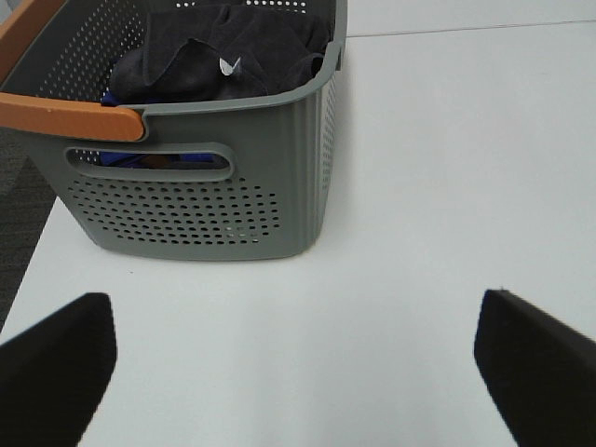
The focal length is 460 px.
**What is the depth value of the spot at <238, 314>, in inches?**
Around 15.8in

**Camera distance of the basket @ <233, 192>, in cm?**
Around 35.2cm

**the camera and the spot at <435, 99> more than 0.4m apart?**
Yes

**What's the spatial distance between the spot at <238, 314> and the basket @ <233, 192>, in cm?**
Around 11.6cm

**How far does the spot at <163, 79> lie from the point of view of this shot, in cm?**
Around 45.2cm

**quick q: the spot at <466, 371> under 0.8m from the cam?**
Yes

